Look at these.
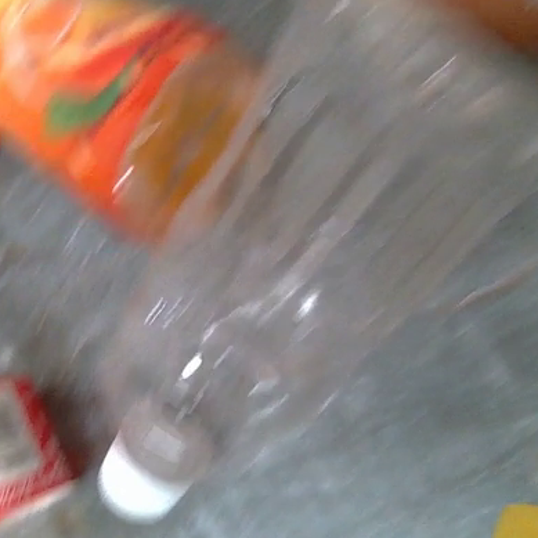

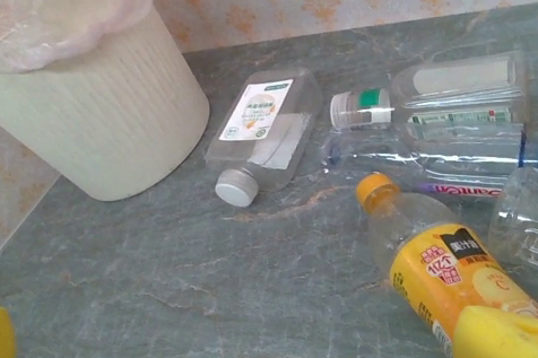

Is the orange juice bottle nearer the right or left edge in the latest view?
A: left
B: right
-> B
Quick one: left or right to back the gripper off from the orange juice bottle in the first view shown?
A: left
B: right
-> B
